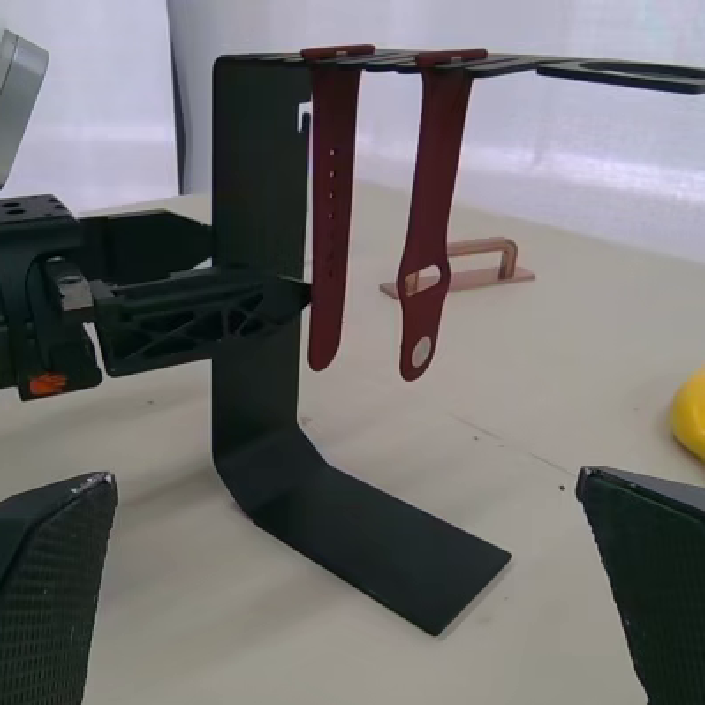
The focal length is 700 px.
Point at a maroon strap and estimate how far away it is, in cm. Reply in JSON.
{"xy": [444, 87], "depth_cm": 17.4}
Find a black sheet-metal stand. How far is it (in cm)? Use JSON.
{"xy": [416, 564], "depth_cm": 26.3}
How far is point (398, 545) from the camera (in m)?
0.272
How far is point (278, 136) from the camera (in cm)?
22.8
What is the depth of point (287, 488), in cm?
30.3
